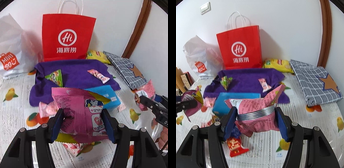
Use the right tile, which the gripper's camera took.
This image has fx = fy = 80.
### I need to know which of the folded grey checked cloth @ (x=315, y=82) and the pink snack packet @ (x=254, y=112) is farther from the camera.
The farther one is the folded grey checked cloth.

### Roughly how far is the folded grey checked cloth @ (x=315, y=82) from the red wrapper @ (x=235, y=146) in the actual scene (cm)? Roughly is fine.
44 centimetres

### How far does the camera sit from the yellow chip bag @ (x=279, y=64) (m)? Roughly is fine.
I'd estimate 0.46 metres.

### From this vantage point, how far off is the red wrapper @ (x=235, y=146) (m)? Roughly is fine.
It's 0.15 metres away.

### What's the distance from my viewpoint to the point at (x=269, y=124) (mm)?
The camera is 98 millimetres from the point at (x=269, y=124).

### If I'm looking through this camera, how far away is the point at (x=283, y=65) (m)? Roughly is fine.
The camera is 0.46 metres from the point at (x=283, y=65).

